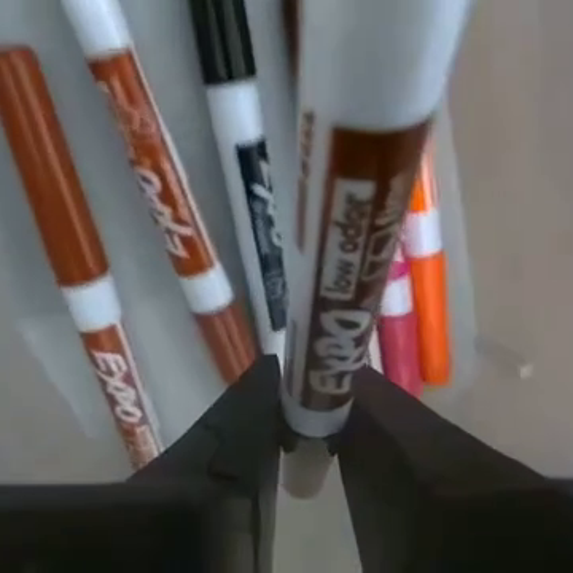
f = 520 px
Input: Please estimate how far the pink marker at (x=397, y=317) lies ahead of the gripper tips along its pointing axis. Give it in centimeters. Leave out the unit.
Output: 3.9
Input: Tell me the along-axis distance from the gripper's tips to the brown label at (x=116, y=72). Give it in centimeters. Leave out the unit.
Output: 1.1
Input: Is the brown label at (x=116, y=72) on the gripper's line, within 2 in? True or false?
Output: false
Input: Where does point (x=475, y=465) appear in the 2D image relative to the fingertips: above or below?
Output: below
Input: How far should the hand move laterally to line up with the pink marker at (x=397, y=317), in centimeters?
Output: right: 2.9
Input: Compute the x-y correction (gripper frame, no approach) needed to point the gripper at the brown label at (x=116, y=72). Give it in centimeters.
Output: left: 3.8, then up: 6.0
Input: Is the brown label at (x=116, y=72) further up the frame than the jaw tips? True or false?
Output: true
